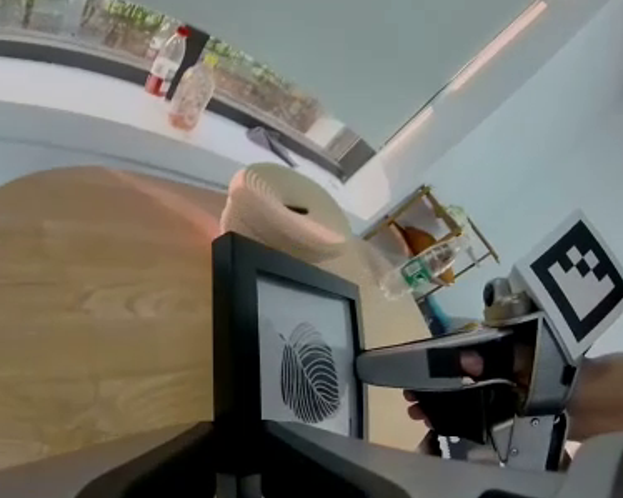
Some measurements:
<question>Please determine how far apart the point at x=210, y=195 and the point at x=373, y=205 are.
a) 1828 mm
b) 1089 mm</question>
<answer>b</answer>
<question>Depth of the point at x=417, y=199 from the viewer?
a) 1292 mm
b) 636 mm</question>
<answer>a</answer>
<question>The point at x=210, y=195 is how far from the camera?
a) 587 mm
b) 405 mm
c) 279 mm
d) 851 mm</question>
<answer>b</answer>
<question>In this picture, how far from the camera is the point at x=127, y=124?
a) 298 mm
b) 486 mm
c) 183 mm
d) 113 mm</question>
<answer>b</answer>
<question>What distance separates the point at x=373, y=205 from the camera?
a) 2942 mm
b) 636 mm
c) 296 mm
d) 1368 mm</question>
<answer>d</answer>
